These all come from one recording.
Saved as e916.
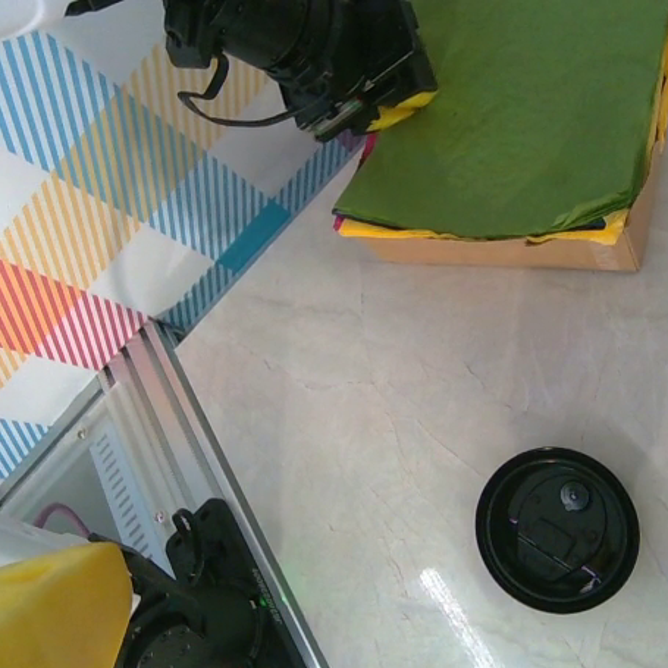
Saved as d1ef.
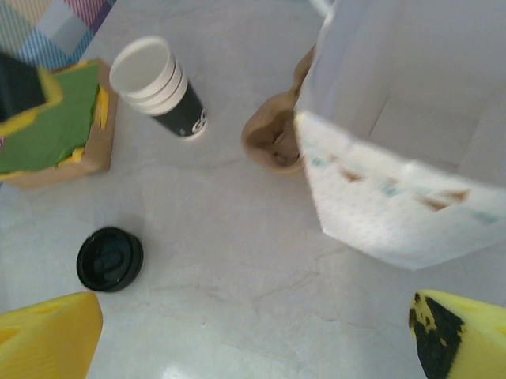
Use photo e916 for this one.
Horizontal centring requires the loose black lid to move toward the left.
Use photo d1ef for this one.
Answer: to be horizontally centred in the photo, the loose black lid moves right.
